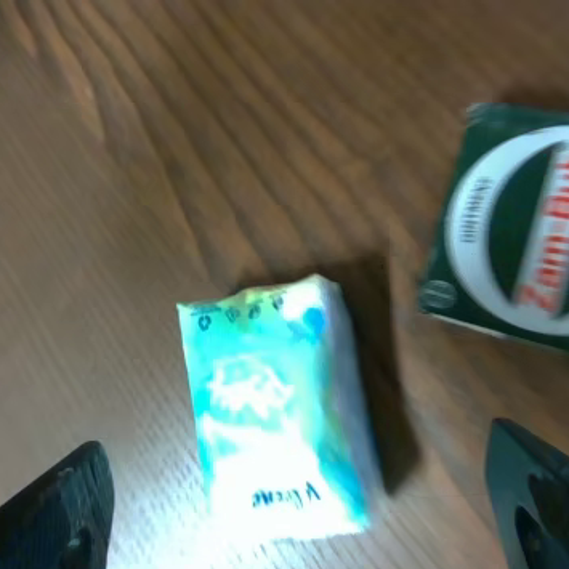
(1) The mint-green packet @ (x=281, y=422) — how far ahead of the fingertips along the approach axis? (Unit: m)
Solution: 0.047 metres.
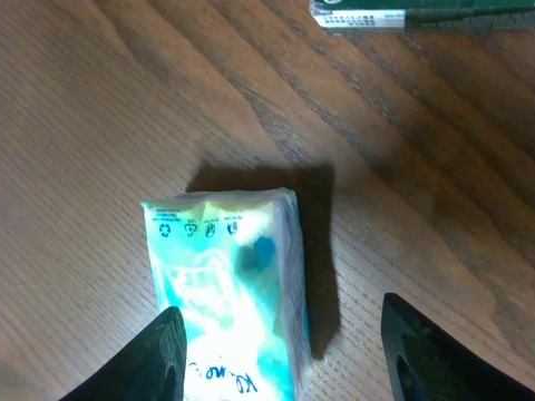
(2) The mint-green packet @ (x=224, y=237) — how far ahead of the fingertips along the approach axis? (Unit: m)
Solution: 0.025 metres.
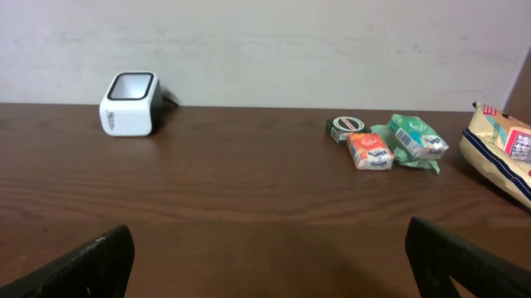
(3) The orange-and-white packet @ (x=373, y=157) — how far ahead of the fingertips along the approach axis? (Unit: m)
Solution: 0.293 metres.
